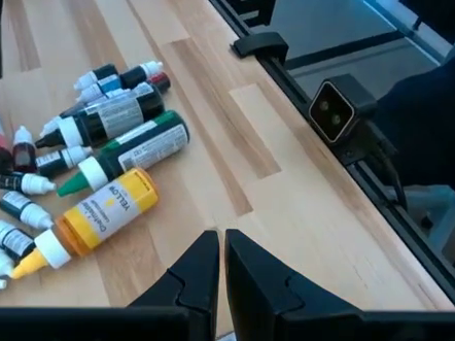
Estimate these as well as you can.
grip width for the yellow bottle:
33mm.
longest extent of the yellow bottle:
120mm.
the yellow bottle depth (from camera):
252mm.
